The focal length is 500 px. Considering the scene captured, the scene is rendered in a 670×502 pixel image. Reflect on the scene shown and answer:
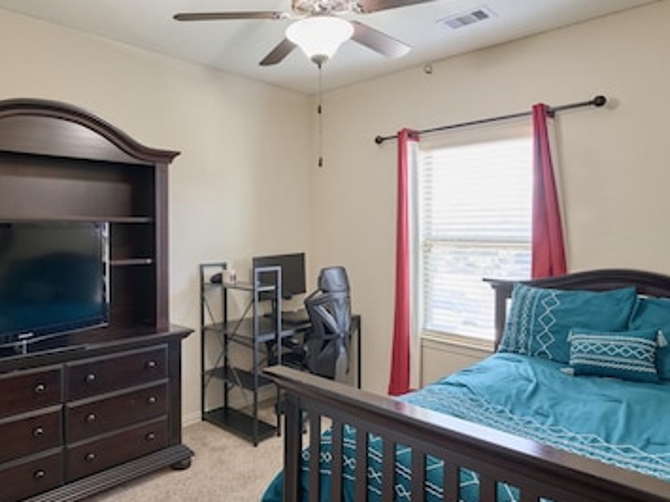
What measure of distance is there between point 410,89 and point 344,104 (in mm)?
648

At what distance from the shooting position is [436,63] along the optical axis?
3.78m

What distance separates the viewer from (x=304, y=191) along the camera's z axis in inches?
179

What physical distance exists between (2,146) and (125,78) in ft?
3.58

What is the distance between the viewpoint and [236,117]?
12.8 ft

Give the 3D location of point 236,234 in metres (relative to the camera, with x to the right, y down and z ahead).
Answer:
(-0.80, -0.13, 3.92)

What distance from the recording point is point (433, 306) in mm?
4001

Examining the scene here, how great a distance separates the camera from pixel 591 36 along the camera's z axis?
3.14 meters

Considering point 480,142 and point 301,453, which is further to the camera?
point 480,142

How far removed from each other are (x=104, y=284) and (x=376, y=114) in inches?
98.7

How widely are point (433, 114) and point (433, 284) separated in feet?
4.24

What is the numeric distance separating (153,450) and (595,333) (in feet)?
8.11

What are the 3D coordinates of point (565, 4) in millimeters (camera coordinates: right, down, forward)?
(1268, -1388, 2911)

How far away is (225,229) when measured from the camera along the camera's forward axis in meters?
3.83

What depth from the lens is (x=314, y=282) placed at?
182 inches

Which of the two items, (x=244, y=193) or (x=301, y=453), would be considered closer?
(x=301, y=453)

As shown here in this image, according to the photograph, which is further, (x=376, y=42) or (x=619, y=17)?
(x=619, y=17)

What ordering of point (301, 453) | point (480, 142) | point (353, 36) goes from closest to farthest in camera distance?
point (301, 453) < point (353, 36) < point (480, 142)

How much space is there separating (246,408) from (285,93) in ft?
8.65

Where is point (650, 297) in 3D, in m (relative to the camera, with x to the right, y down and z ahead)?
(1.71, 0.24, 2.97)

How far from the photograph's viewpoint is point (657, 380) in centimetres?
257

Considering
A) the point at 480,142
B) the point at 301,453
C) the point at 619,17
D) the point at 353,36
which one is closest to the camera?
the point at 301,453

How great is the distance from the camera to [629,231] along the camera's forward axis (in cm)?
307
